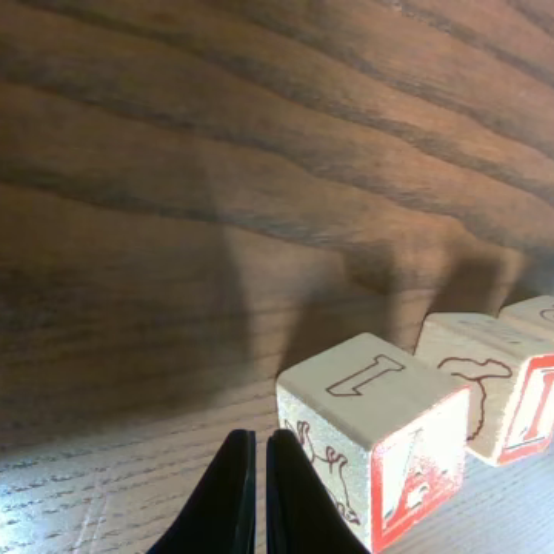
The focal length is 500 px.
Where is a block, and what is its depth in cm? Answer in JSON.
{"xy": [374, 410], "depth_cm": 9.8}
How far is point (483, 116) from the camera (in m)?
0.130
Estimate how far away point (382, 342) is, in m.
0.121
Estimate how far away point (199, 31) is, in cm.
8.2
